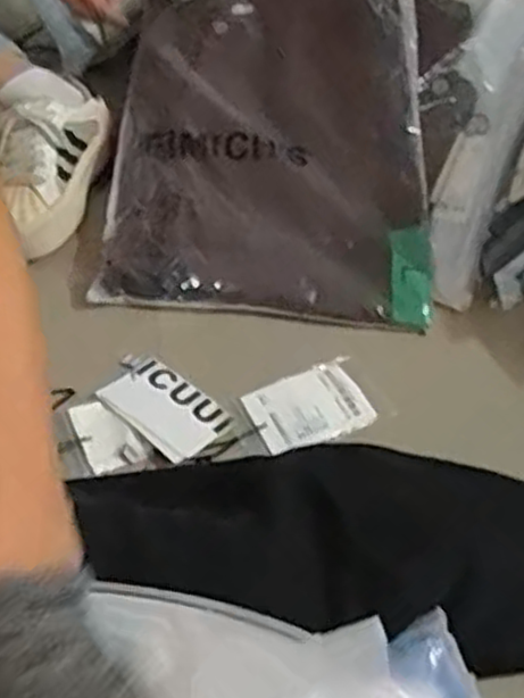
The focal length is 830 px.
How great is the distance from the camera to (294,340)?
0.87 m

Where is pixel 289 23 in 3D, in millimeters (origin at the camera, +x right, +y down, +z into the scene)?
(32, -378, 958)

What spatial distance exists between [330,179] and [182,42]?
10.71 inches

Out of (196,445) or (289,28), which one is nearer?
(196,445)

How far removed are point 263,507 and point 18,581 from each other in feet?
0.72

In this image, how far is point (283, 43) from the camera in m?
0.95

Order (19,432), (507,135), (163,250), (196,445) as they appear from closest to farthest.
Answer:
1. (19,432)
2. (196,445)
3. (163,250)
4. (507,135)

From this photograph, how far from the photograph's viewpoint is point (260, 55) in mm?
960

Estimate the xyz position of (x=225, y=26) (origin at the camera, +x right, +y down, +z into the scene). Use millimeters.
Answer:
(-43, -382, 976)

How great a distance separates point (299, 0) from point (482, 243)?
1.205 ft

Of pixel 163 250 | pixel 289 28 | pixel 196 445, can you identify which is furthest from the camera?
pixel 289 28

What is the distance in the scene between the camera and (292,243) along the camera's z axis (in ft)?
2.72

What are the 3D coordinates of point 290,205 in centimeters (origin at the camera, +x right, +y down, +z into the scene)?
(2.9, -14.8, 85.4)

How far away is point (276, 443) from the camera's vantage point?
0.69 meters

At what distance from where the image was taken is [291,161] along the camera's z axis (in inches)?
34.33

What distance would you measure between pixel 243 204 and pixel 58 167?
0.19m

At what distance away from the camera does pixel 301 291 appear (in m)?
0.79

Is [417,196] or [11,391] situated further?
[417,196]

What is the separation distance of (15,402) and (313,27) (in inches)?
28.75

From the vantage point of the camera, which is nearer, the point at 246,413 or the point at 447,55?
the point at 246,413

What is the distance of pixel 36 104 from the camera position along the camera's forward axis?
835 mm

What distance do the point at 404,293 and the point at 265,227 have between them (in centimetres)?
15.5

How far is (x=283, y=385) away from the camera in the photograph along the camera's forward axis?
0.72 metres
